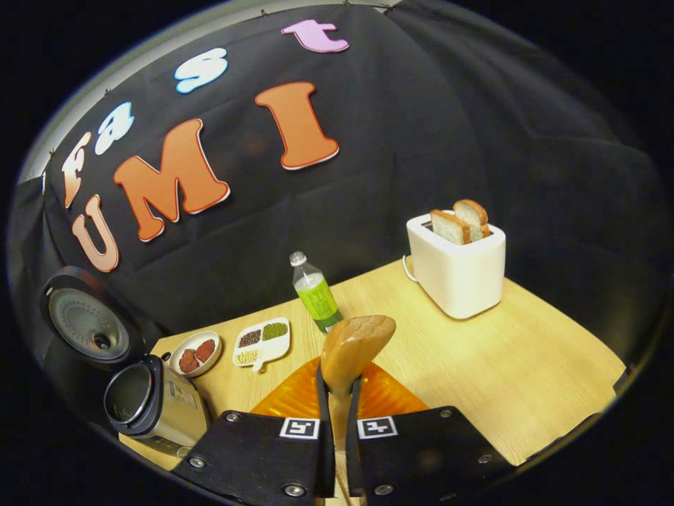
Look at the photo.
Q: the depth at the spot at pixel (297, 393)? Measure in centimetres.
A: About 9.1 cm.
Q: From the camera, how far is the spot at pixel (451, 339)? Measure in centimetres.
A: About 33.0 cm.
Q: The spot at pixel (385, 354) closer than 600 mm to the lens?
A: Yes.
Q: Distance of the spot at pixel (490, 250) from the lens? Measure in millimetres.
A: About 287 mm.
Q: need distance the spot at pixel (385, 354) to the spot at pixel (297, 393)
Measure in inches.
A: About 12.4 in.
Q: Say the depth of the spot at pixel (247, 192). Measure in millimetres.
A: About 562 mm.
